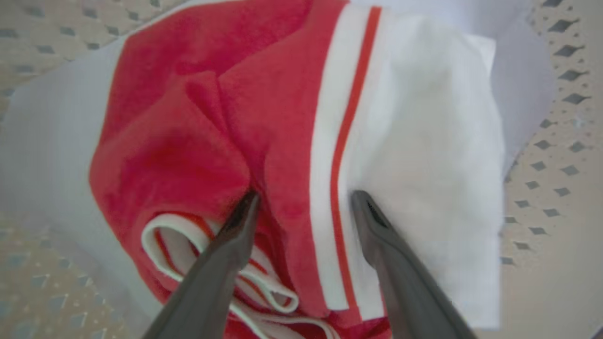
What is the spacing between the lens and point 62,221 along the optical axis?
0.117m

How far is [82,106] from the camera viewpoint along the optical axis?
112 millimetres

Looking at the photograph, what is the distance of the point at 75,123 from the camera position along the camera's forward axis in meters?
0.113

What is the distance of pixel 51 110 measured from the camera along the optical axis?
10.9 cm

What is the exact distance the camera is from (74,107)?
0.367 ft

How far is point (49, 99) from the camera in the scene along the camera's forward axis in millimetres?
108

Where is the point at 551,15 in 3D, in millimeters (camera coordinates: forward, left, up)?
(226, -269, 176)

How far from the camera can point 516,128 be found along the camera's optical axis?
0.250 metres

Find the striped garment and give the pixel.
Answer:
(188, 141)

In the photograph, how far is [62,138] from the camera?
0.113 m
